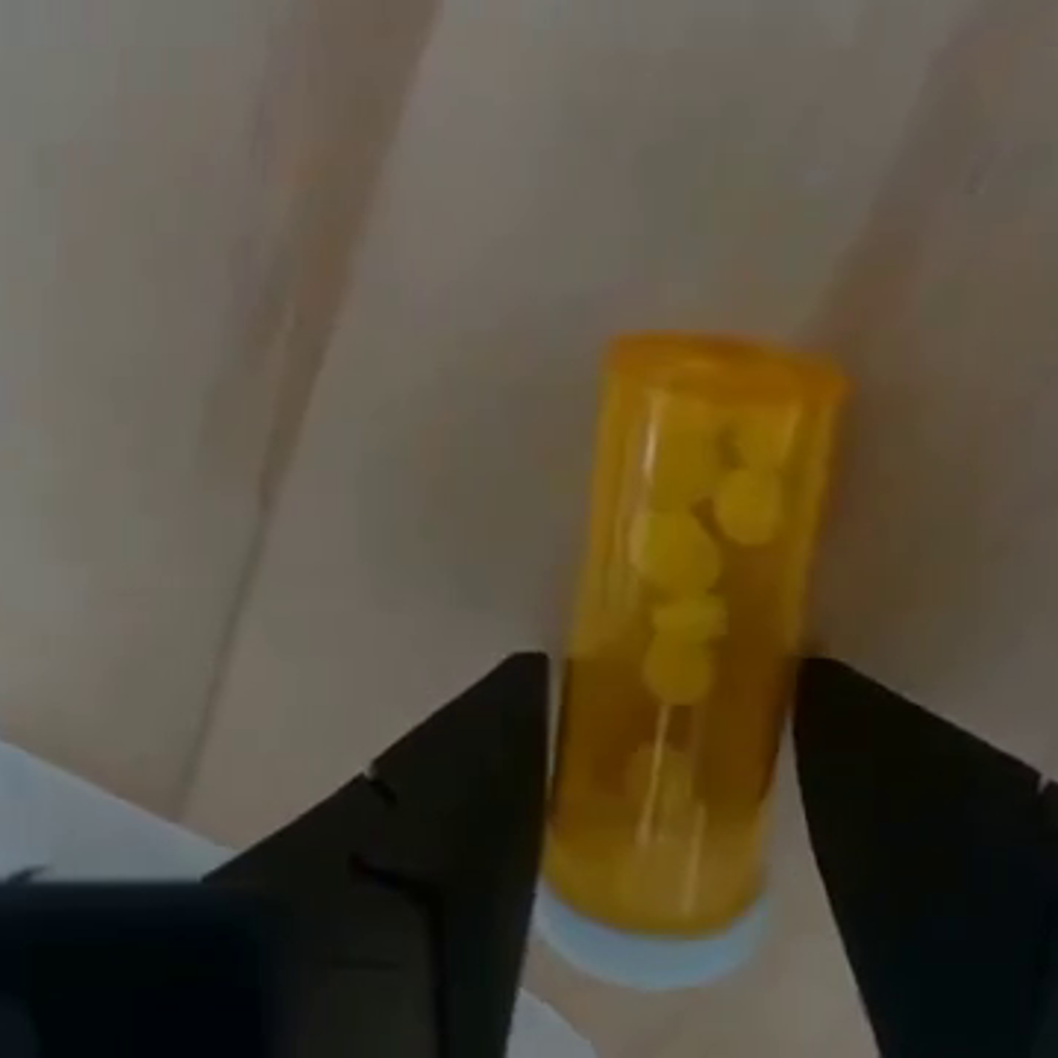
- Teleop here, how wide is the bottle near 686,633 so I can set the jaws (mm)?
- roughly 23 millimetres
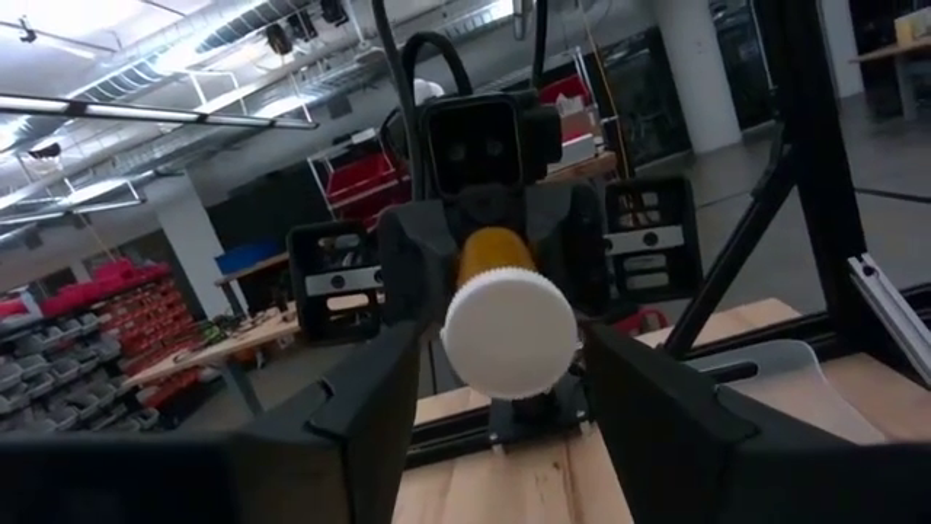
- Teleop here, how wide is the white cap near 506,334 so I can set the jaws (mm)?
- roughly 25 millimetres
